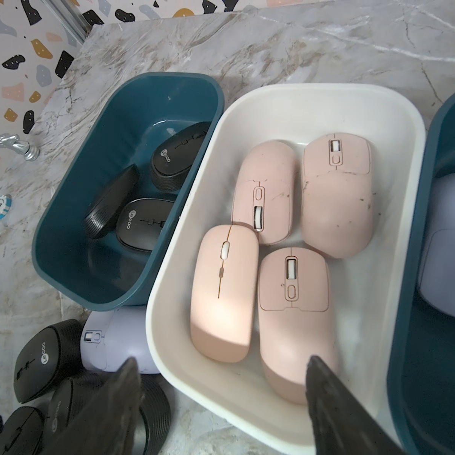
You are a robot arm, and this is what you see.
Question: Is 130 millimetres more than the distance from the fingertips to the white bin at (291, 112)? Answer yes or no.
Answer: No

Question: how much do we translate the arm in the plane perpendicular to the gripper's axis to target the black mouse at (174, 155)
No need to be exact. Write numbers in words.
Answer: Left: fifty-eight millimetres, up: twenty-six millimetres

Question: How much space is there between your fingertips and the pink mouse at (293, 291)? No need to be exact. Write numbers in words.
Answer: One hundred twelve millimetres

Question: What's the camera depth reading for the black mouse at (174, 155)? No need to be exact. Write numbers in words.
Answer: Two hundred ninety millimetres

